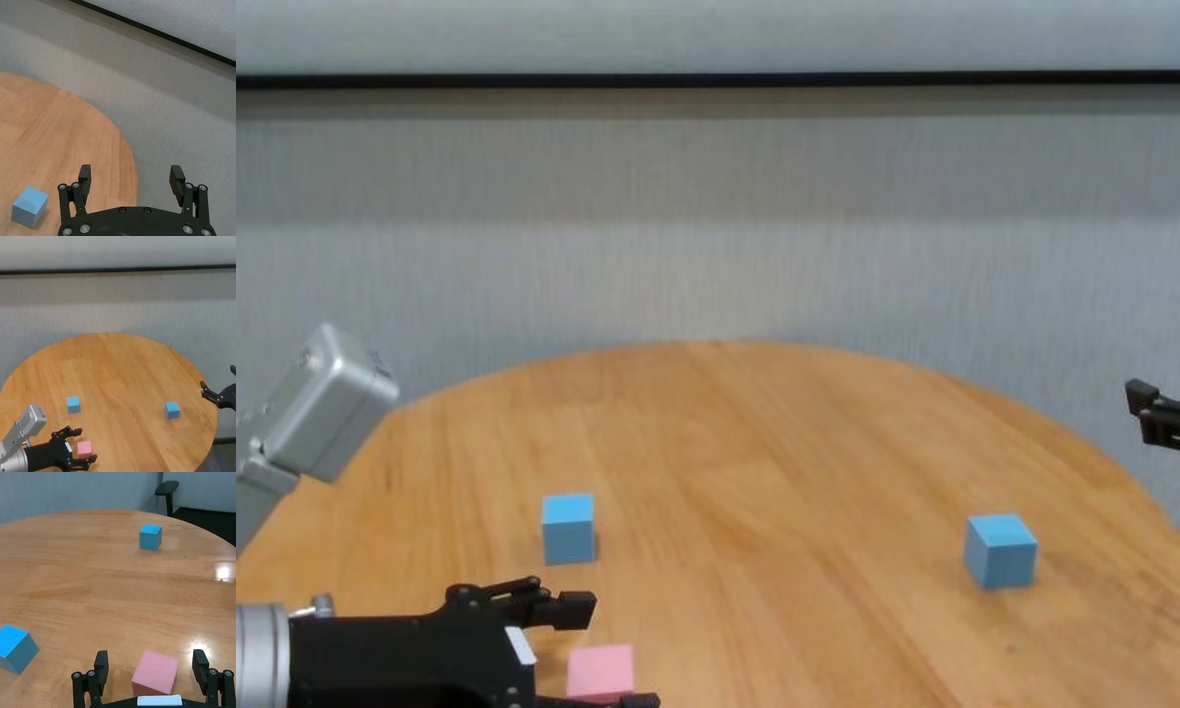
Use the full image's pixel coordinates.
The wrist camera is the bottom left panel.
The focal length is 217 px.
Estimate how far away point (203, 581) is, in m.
0.294
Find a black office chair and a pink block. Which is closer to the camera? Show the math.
Black office chair: at (229, 526), depth ≈ 112.1 cm
Pink block: at (154, 671), depth ≈ 16.6 cm
Comparison: 16.6 < 112.1
Closer to the camera: pink block
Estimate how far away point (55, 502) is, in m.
0.632
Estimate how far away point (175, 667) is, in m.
0.168
